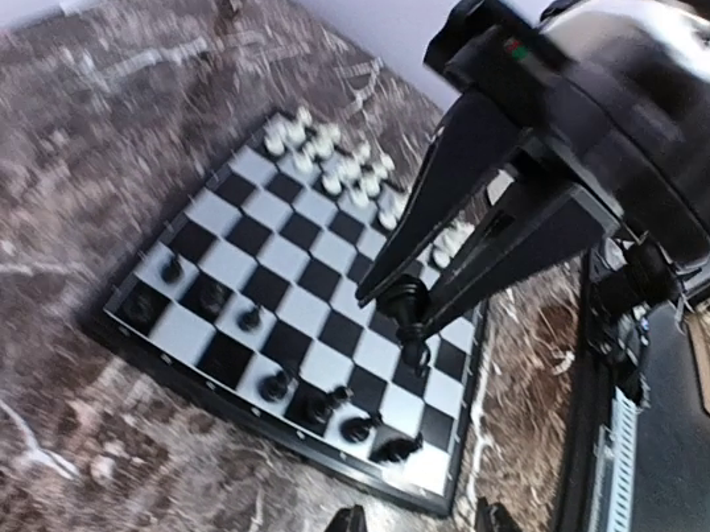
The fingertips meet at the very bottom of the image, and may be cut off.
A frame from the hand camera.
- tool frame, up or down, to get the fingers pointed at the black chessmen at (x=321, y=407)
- Shift down.
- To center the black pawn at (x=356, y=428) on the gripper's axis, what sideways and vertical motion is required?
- Shift 3.9 cm left and 11.5 cm down.
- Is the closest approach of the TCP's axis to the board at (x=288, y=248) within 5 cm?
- no
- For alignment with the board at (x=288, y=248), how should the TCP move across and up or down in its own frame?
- The gripper should go 9.7 cm left and 2.4 cm down.
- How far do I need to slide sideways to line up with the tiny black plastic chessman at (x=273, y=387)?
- From here, 8.9 cm left.
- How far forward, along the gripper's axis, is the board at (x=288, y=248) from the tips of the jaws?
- About 25.3 cm.
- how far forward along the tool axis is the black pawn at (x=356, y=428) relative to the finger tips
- 16.0 cm or so.
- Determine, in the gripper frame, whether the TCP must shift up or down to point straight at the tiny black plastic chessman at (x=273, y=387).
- Go down.
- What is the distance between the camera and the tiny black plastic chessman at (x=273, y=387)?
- 26.9 cm from the camera.
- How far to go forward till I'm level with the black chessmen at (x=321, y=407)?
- It's 15.8 cm.
